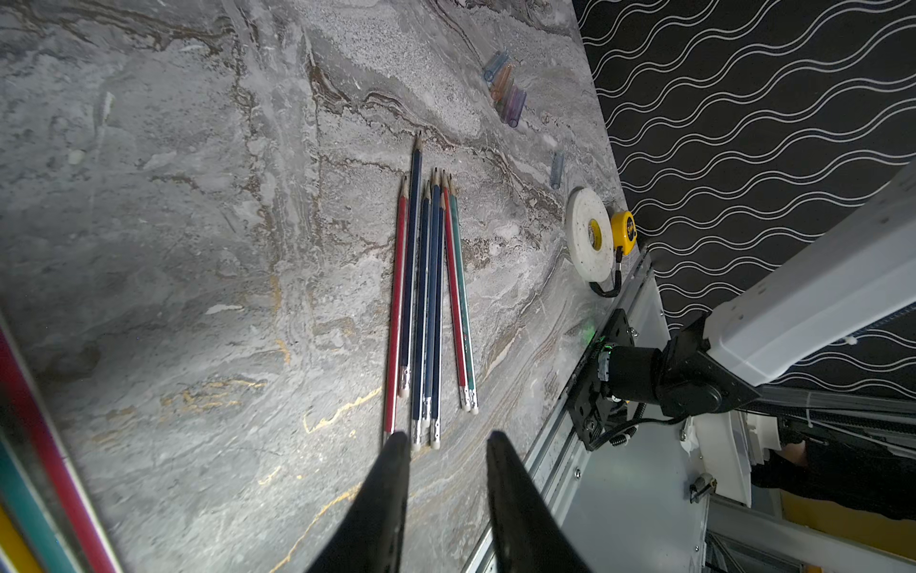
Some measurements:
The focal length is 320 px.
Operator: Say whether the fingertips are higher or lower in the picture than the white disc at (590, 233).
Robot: lower
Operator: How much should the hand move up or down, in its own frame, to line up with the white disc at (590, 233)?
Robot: 6.9cm down
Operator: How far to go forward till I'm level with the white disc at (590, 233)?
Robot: 35.8cm
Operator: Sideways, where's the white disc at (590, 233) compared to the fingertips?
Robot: 19.5cm to the right
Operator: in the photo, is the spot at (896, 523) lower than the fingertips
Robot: yes
